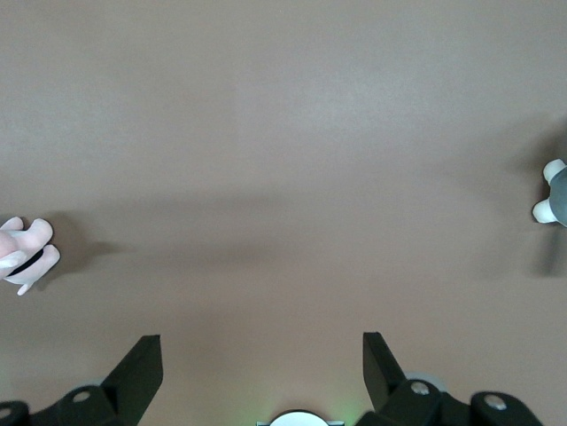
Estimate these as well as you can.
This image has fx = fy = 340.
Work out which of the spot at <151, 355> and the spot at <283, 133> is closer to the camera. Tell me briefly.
The spot at <151, 355>.
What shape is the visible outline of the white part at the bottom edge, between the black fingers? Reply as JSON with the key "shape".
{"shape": "dome"}
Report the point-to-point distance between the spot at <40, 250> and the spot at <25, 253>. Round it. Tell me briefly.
About 7 cm apart.
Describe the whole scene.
A plain, smooth greyish-beige surface fills most of the view, with a soft pink item cut off at the left edge and a grey-blue and white item cut off at the right edge. Two black gripper fingers reach in from the bottom, with a white rounded part between them.
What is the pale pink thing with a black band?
It looks like a soft stuffed toy, only partly in view.
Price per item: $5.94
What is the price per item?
$5.94 per item
